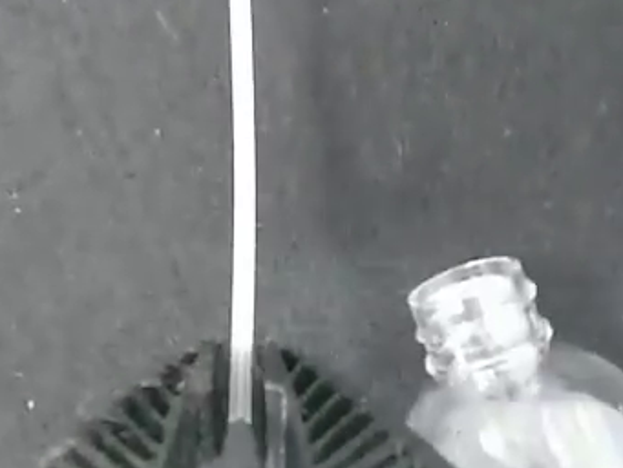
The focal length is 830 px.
The uncapped bottle @ [559, 448] is at a depth of 4.8 in.
The camera's distance to the thin white dip tube @ [240, 94] comes out to 5.6 in.
The range from the camera to the surface at [538, 258] is 5.8 in.
The z-distance from the camera to the surface at [422, 161] is 5.6 in.
Along the camera's viewing axis, the surface at [348, 138] is 5.6 in out.
The camera sees the surface at [163, 220] at a depth of 5.8 in.
